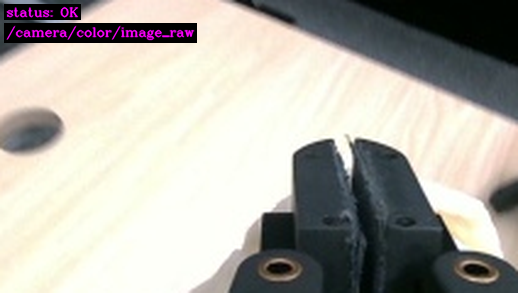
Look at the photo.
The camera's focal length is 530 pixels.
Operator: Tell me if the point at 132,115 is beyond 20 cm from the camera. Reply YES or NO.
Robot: YES
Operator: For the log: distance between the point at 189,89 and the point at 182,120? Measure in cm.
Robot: About 4.0 cm
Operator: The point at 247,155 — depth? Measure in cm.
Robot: About 41.8 cm
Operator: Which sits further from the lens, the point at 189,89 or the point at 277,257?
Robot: The point at 189,89
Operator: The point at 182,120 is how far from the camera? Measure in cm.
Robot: About 43.9 cm
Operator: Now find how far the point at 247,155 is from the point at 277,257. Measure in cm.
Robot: About 34.5 cm
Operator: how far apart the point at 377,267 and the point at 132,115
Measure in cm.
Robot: About 38.3 cm
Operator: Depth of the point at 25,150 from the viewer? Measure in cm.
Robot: About 40.7 cm
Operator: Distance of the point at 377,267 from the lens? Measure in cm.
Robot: About 7.9 cm
